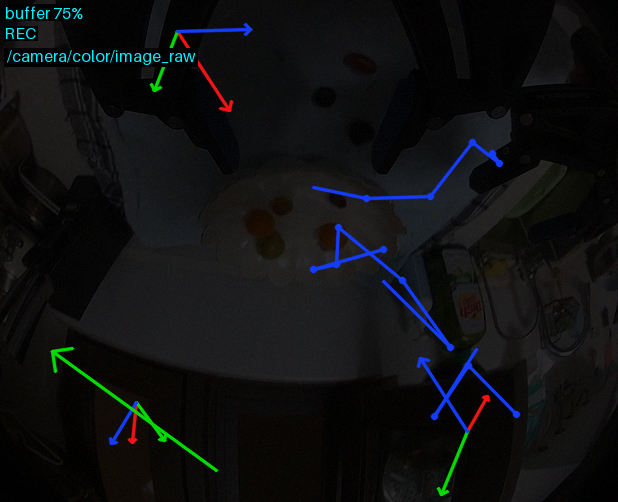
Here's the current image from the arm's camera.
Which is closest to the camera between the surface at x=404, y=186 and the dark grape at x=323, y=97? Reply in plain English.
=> From the camera's viewpoint, the closer of the surface at x=404, y=186 and the dark grape at x=323, y=97 is the dark grape at x=323, y=97.
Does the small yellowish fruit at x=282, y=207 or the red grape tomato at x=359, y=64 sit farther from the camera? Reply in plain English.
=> Ranking the small yellowish fruit at x=282, y=207 and the red grape tomato at x=359, y=64 by depth, the farther comes out as the small yellowish fruit.
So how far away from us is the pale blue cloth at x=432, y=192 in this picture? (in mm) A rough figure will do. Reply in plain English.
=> From the lens, the pale blue cloth at x=432, y=192 is about 319 mm away.
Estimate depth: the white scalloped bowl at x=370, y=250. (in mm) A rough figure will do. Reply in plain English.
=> The distance between the lens and the white scalloped bowl at x=370, y=250 is 390 mm.
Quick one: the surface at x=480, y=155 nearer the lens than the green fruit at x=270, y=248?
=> Yep.
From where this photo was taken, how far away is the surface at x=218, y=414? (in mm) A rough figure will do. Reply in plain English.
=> The surface at x=218, y=414 sits 404 mm from the camera.
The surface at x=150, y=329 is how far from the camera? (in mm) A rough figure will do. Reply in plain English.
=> The surface at x=150, y=329 sits 356 mm from the camera.
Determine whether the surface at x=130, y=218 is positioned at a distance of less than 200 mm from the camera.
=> Nope.
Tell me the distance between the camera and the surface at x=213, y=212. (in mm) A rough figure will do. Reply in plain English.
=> The surface at x=213, y=212 has a depth from the camera of 293 mm.
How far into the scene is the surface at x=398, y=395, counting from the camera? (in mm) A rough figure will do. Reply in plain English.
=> The photo places the surface at x=398, y=395 at a depth of 274 mm.
